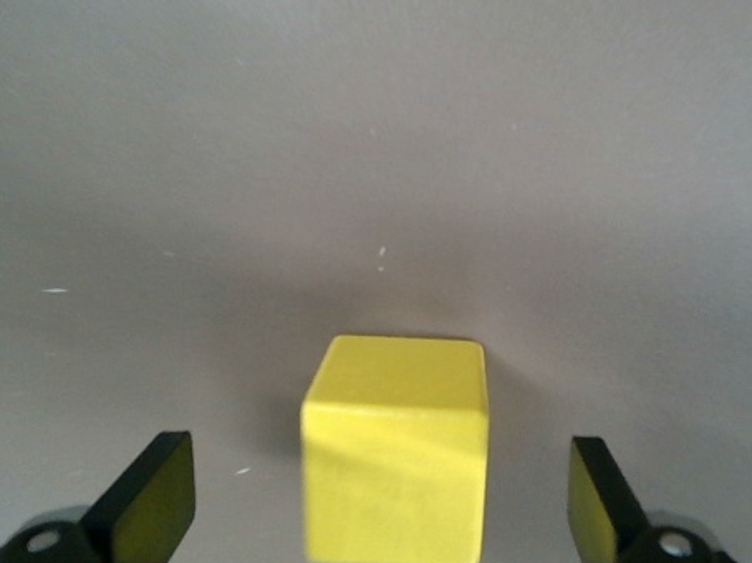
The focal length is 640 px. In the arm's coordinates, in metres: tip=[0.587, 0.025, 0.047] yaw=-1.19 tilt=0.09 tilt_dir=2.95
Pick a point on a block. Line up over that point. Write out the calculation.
Block: pixel (395, 411)
Spot straight below the gripper: (387, 452)
Gap right in the image: about 0.002 m
Gap up in the image: about 0.011 m
Image right, in the arm's axes = (cos(yaw), sin(yaw)) = (cos(-1.19), sin(-1.19)) = (0.372, -0.928)
Image up, in the arm's axes = (-sin(yaw), cos(yaw)) = (0.928, 0.372)
Move = gap right * image right + gap up * image up = 0.002 * (0.372, -0.928) + 0.011 * (0.928, 0.372) = (0.011, 0.002) m
Goal = tip + move = (0.587, 0.025) + (0.011, 0.002) = (0.598, 0.027) m
Length of the move = sqrt(0.011^2 + 0.002^2) = 0.011 m
Already lined up (within 0.02 m)? 0.011 < 0.02, so yes
